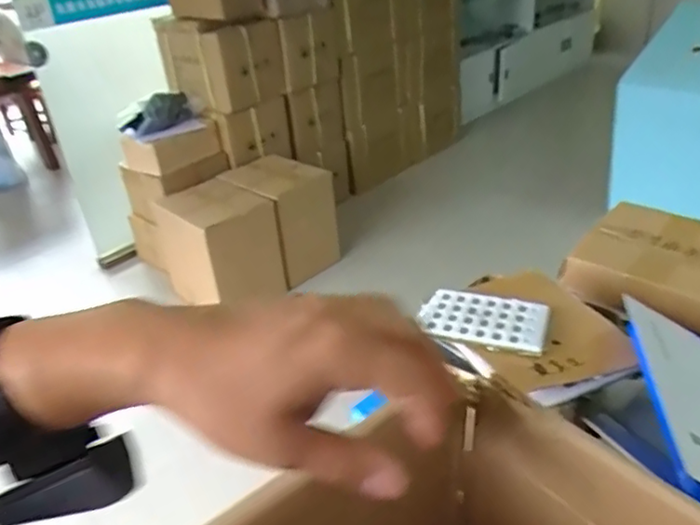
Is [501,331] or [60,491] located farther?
[501,331]

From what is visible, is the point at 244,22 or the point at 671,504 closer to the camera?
the point at 671,504

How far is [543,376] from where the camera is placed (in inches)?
25.67

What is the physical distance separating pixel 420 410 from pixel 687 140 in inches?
87.91

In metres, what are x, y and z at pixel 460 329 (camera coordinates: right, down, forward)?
(0.135, 0.083, 0.725)

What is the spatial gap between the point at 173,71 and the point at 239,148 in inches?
14.93

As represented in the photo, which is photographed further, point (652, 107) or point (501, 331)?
point (652, 107)

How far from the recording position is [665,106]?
84.21 inches

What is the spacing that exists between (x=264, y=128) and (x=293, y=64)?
29.0cm

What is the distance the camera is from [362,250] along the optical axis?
298.9 cm

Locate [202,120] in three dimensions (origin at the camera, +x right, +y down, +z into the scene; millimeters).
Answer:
(-563, -542, 2262)

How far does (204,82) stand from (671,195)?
181.3 cm

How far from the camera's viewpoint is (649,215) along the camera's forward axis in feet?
3.318

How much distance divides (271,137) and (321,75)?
36.3cm

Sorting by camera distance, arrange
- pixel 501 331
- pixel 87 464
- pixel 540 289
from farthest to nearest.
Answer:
pixel 540 289, pixel 501 331, pixel 87 464

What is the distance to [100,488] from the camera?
0.281 meters

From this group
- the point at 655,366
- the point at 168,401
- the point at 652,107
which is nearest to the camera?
the point at 168,401

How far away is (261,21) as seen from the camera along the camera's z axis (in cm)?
223.5

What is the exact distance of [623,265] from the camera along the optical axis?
0.918 meters

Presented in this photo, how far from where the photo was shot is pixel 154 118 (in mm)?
2066

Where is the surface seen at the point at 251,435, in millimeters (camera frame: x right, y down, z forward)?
(-42, 75, 256)

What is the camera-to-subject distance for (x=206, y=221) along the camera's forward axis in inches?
80.75

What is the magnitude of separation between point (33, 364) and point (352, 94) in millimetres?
2617
